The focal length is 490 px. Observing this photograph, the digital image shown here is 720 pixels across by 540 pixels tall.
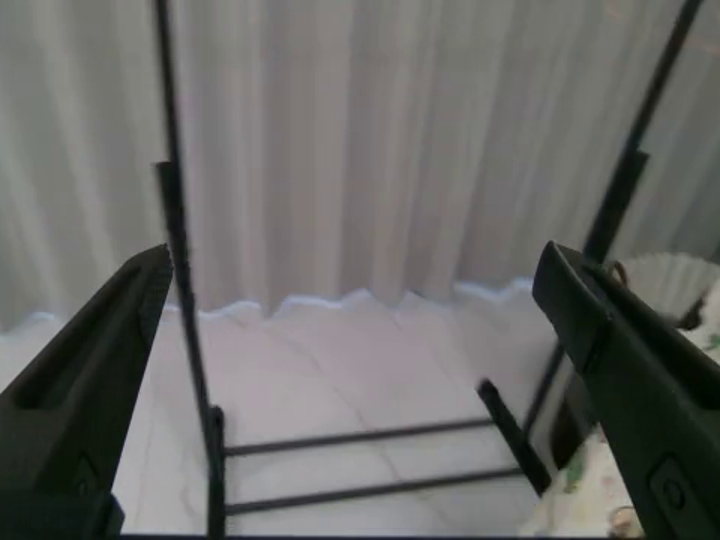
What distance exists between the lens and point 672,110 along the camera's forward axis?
1.495m

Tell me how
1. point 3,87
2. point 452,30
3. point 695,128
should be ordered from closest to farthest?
point 3,87 → point 452,30 → point 695,128

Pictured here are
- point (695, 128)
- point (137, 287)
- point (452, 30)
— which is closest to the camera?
point (137, 287)

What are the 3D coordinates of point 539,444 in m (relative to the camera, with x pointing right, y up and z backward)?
(0.431, -0.424, -1.211)

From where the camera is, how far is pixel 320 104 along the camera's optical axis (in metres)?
1.256

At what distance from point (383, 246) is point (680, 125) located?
3.143ft

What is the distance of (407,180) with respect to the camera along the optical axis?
1.392m

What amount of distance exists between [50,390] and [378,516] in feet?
3.357

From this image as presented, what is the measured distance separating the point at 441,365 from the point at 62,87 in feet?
3.987

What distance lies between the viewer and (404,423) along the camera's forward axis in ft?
4.059

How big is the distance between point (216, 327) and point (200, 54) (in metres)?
0.768

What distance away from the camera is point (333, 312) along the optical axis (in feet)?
5.146

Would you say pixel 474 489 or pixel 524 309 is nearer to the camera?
pixel 474 489

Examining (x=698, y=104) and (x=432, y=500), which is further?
(x=698, y=104)

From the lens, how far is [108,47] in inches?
41.69

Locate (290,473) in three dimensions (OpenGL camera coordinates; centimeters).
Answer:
(-15.8, -46.1, -108.3)

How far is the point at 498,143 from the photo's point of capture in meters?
1.429

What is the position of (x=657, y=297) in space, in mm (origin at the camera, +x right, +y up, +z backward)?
(699, -66, -1206)

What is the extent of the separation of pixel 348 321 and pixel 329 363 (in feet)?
0.641

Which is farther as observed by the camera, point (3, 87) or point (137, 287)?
point (3, 87)

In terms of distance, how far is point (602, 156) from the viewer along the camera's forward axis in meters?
1.533

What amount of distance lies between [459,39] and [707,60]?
29.26 inches

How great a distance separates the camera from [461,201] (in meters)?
1.464
